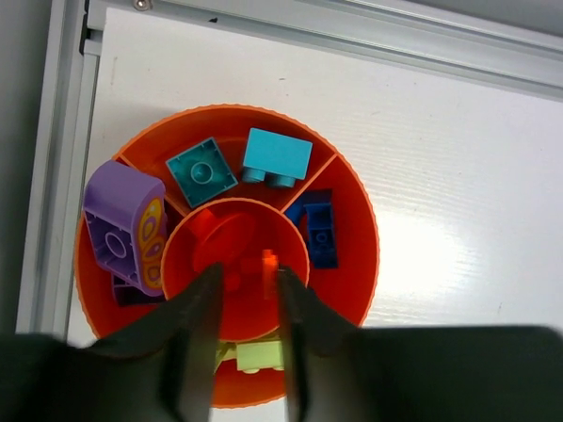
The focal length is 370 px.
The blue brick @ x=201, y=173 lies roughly 4 inches from the fingertips.
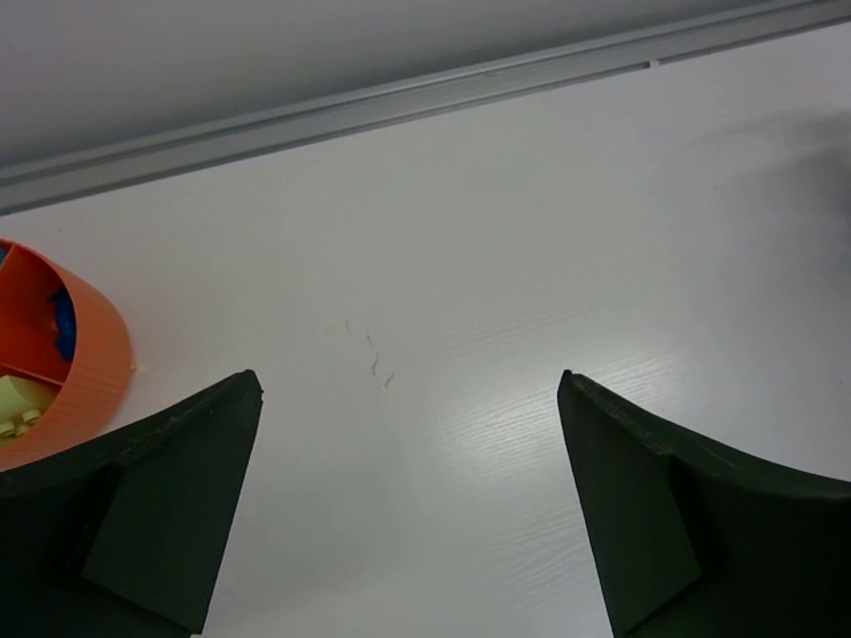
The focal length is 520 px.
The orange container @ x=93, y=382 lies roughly 11 inches from the fingertips.
